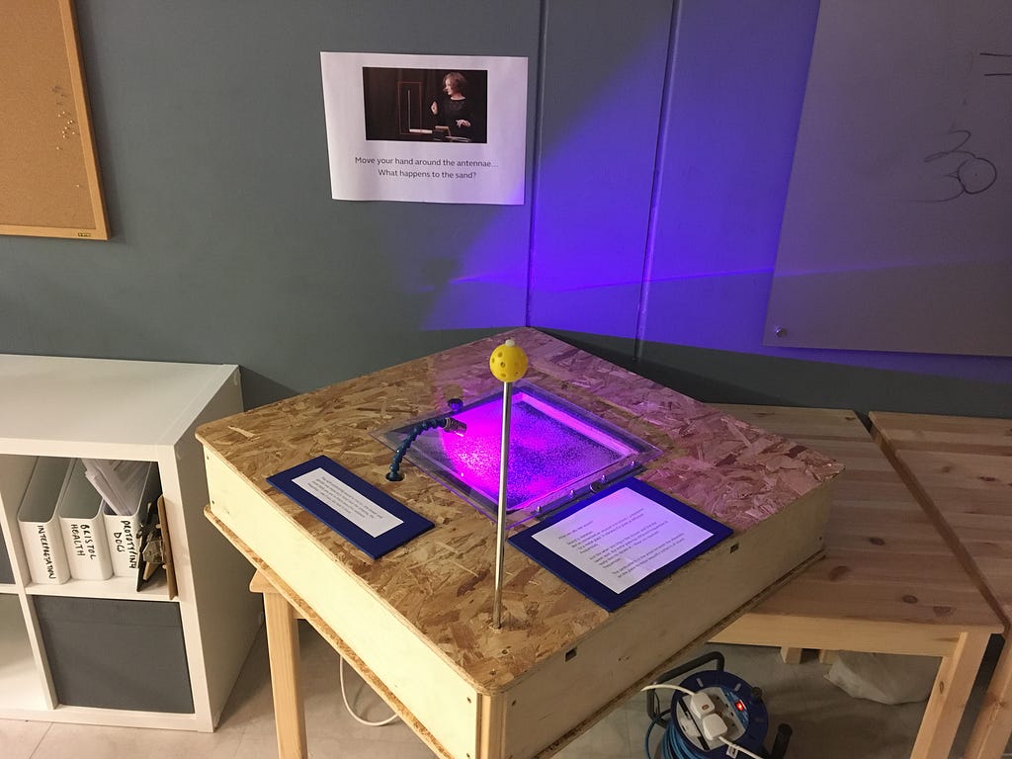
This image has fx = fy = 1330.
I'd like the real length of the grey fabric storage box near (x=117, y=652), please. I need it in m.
0.37
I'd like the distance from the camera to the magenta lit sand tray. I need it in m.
2.54
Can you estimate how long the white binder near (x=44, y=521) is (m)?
0.28
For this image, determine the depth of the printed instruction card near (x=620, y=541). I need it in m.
2.32
